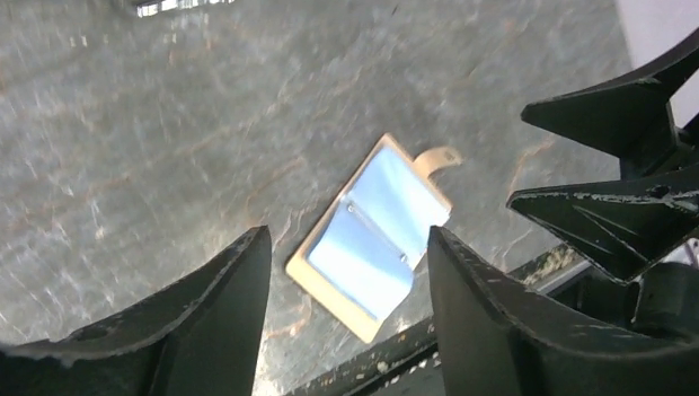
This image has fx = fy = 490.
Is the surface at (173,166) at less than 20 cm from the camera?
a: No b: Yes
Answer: a
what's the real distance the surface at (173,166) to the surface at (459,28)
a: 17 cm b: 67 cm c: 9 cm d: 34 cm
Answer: d
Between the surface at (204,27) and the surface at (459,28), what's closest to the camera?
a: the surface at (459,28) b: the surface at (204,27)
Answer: b
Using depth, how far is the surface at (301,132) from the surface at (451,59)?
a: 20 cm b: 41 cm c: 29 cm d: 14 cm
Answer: a
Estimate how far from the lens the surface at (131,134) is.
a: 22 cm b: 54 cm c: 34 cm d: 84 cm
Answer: c
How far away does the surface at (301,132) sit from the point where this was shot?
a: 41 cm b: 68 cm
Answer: a
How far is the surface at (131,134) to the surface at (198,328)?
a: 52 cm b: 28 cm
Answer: b
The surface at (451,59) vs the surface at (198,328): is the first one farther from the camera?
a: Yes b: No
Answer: a
